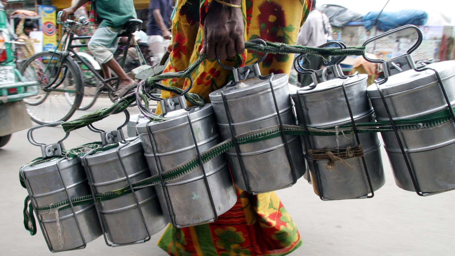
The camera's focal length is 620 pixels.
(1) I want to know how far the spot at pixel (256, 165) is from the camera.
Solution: Approximately 4.2 ft.
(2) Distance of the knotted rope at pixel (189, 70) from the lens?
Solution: Approximately 4.4 ft.
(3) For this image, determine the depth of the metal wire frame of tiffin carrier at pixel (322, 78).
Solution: Approximately 4.2 ft.
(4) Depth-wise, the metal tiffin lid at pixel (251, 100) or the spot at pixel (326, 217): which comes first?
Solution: The metal tiffin lid at pixel (251, 100).
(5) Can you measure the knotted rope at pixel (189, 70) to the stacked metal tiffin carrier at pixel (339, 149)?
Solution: Approximately 1.2 ft.
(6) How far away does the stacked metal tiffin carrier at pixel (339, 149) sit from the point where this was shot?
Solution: Approximately 4.1 ft.
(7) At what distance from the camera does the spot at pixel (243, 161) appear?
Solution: Approximately 4.2 ft.
